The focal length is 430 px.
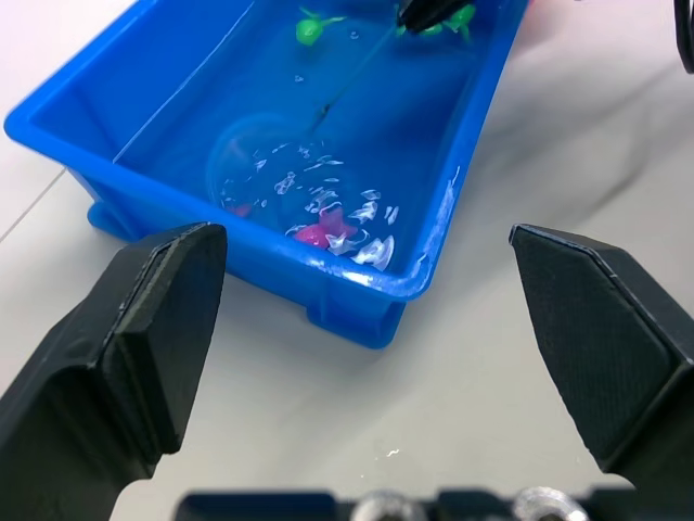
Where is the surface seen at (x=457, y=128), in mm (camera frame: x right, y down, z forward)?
(53, -62, 200)

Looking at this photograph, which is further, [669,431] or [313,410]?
[313,410]

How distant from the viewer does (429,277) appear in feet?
0.532

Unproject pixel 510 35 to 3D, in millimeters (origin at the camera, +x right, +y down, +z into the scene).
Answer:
(88, -119, 223)

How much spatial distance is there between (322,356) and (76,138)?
16.0 centimetres

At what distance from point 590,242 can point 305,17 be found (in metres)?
0.288

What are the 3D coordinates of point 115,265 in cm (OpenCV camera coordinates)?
(-3.7, 0.1, 6.9)

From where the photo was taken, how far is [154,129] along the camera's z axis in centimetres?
24.4

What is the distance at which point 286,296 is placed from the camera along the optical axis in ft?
0.714

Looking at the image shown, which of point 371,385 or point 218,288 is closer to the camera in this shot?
point 218,288

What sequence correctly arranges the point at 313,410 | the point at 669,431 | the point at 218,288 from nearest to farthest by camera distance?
the point at 669,431 → the point at 218,288 → the point at 313,410

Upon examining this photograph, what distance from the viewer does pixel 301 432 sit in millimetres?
205

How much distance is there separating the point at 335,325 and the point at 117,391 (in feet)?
0.521

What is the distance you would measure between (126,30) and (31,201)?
0.393 ft

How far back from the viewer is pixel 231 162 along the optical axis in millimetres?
248

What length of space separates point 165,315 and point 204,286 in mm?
19

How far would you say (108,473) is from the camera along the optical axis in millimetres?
61

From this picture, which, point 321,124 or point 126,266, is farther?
point 321,124

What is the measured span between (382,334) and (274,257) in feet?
0.229

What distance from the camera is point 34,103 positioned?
0.603 feet

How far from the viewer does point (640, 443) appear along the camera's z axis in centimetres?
6.3

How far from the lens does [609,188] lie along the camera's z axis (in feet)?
0.911

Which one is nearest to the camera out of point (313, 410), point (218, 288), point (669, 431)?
point (669, 431)
